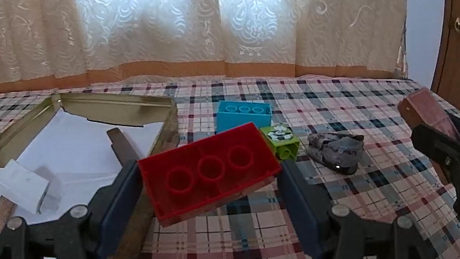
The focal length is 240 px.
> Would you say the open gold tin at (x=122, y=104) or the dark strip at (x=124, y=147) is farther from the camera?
The open gold tin
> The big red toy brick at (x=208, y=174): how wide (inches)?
1.3 inches
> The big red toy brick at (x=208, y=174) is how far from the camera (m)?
0.109 meters
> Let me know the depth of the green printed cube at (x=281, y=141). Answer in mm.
235 millimeters
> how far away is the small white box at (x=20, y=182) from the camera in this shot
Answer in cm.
15.8 centimeters
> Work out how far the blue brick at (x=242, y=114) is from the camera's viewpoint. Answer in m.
0.268 meters
